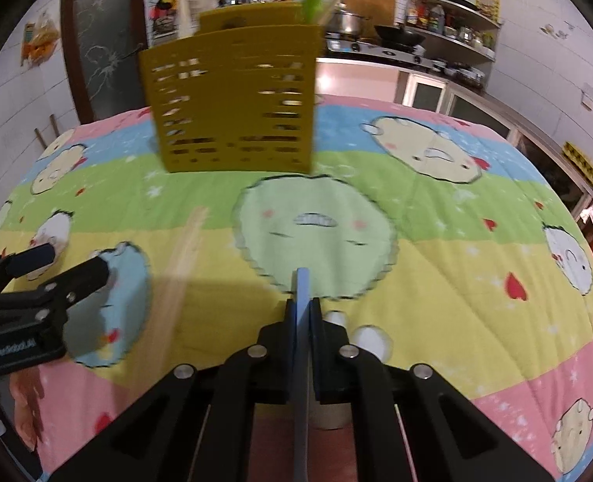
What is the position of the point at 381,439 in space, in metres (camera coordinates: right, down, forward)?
(0.020, 0.046, 0.039)

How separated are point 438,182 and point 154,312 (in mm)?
254

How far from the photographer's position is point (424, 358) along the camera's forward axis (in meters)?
0.104

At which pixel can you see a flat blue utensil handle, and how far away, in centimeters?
(302, 298), 12.2 centimeters

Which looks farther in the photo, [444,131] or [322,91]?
[322,91]

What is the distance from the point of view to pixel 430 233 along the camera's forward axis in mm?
159

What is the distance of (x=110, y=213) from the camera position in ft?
0.572

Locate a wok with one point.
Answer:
(401, 35)

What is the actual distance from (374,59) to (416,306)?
4.126ft

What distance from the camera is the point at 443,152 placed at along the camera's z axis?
0.237 metres

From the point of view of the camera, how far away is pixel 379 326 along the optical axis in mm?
119

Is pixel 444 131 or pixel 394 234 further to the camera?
pixel 444 131

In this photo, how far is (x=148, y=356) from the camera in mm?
103

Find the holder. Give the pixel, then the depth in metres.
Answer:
(234, 100), 0.161 metres

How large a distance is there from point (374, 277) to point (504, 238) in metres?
0.138

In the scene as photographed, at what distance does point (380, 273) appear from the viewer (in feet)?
0.461

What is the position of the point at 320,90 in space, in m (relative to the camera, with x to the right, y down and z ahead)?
(0.113, -0.720, 0.986)

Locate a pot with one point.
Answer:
(347, 21)

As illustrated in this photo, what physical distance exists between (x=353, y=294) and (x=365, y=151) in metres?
0.162

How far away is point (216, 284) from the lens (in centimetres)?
13.5
